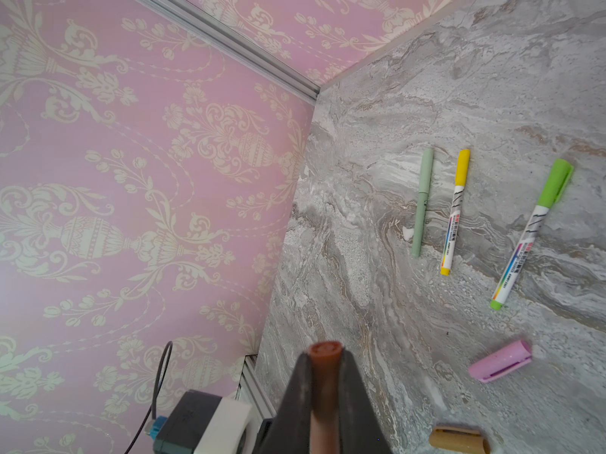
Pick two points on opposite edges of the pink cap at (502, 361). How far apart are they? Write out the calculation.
Real span ≈ 5.7 cm
Edge pixels: (473, 377), (530, 347)
Span in pixels = sqrt((530 - 473)^2 + (377 - 347)^2) = 64 px
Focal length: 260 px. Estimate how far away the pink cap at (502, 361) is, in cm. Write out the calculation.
Depth = focal length * real span / span in pixels = 260 * 5.7 / 64 = 23.2 cm
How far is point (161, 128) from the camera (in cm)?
56.3
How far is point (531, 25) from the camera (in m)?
0.282
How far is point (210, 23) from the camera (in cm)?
57.7
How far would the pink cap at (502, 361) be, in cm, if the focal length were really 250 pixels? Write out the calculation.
Depth = focal length * real span / span in pixels = 250 * 5.7 / 64 = 22.3 cm
